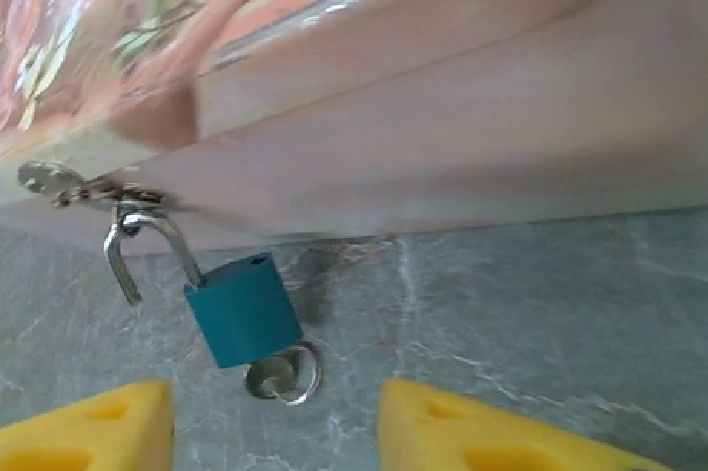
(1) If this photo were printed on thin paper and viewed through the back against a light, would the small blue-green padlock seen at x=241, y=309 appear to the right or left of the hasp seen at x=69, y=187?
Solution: Left
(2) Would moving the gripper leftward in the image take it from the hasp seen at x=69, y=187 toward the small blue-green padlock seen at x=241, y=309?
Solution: No
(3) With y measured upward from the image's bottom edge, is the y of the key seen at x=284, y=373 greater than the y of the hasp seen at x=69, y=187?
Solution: No
